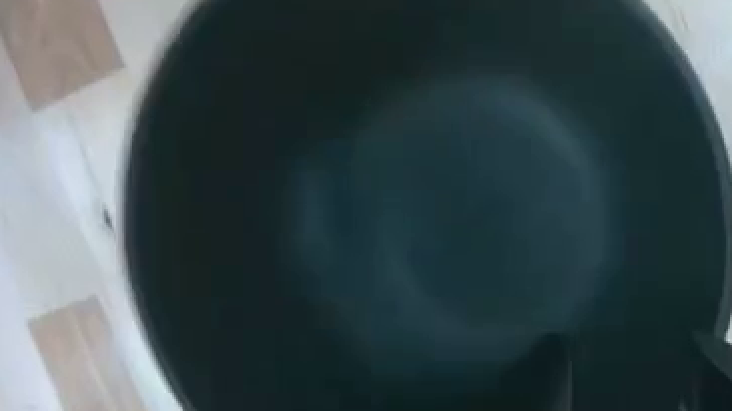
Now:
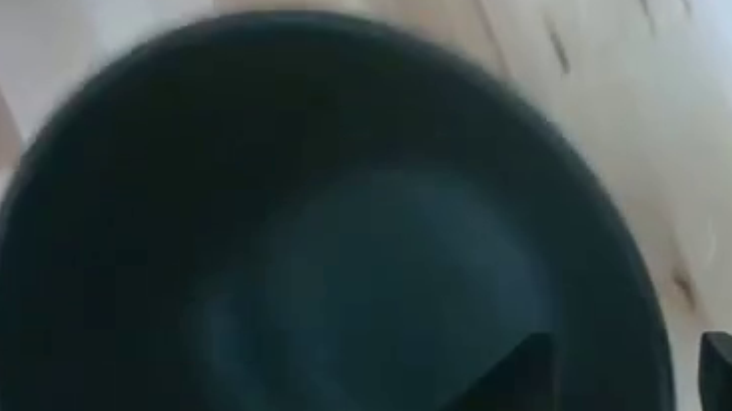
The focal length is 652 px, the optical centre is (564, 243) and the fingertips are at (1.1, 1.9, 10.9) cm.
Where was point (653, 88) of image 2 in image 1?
[704, 14]
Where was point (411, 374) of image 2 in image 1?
[474, 271]
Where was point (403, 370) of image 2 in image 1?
[467, 267]
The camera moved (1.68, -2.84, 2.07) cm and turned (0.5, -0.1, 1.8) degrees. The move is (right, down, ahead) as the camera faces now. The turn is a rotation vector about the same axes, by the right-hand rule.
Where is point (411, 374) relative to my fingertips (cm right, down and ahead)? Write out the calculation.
In image 1: (474, 271)
Lens distortion: small
Corrected for the turn = (474, 271) rotated by (-0.5, 0.1, -1.8) degrees = (476, 279)
Shift in y = 279 − 374 = -95 px
Pixels from centre = 279 − 243 = 36 px
Depth = (focal length × move down − pixels from centre × move ahead) / shift = (652 × (-2.84) − 36 × 2.07) / (-95) = (-1851.68 − 74.52) / (-95) = -1926.2 / (-95) = 20.3 cm
Right of the camera = (x − centre x) × depth / focal length = (411 − 564) × 20.3 / 652 = -4.8 cm
Down from the camera = (y − centre y) × depth / focal length = (374 − 243) × 20.3 / 652 = 4.1 cm
Offset = (right, down, depth) − fingertips = (-4.8, 4.1, 20.3) − (1.1, 1.9, 10.9) = (-5.9, 2.2, 9.4) cm
Between the fingers? no
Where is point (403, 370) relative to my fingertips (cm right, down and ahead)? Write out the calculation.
In image 1: (467, 267)
Lens distortion: small
Corrected for the turn = (467, 267) rotated by (-0.5, 0.1, -1.8) degrees = (469, 276)
Shift in y = 276 − 370 = -94 px
Pixels from centre = 276 − 243 = 33 px
Depth = (focal length × move down − pixels from centre × move ahead) / shift = (652 × (-2.84) − 33 × 2.07) / (-94) = (-1851.68 − 68.31) / (-94) = -1919.99 / (-94) = 20.4 cm
Right of the camera = (x − centre x) × depth / focal length = (403 − 564) × 20.4 / 652 = -5.0 cm
Down from the camera = (y − centre y) × depth / focal length = (370 − 243) × 20.4 / 652 = 4.0 cm
Offset = (right, down, depth) − fingertips = (-5.0, 4.0, 20.4) − (1.1, 1.9, 10.9) = (-6.1, 2.1, 9.5) cm
Between the fingers? no
